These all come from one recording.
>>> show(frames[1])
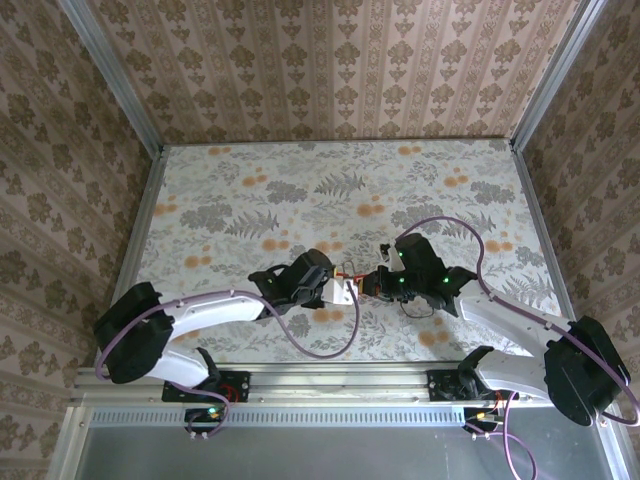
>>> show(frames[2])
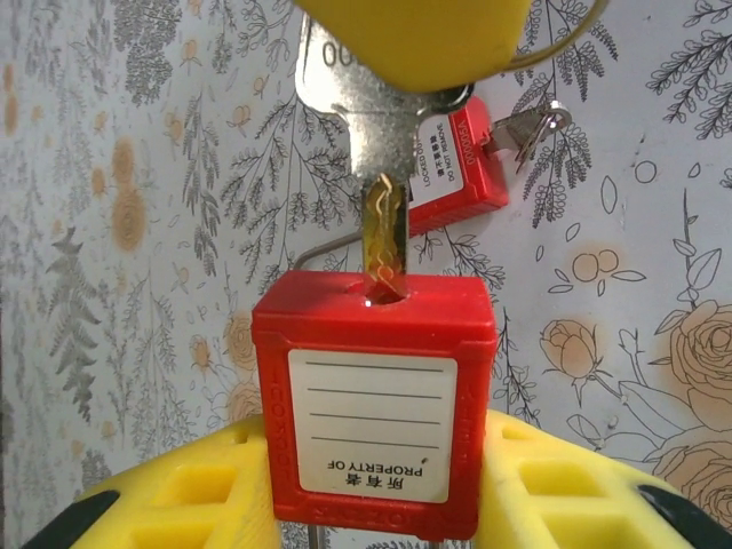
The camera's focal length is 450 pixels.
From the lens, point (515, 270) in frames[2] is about 0.15 meters away.
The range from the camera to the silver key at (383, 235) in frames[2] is 0.07 meters.
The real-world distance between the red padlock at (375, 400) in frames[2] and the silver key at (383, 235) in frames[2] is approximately 0.03 meters.
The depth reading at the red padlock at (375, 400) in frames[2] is 0.07 meters.
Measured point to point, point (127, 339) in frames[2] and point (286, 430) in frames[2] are 0.28 meters apart.
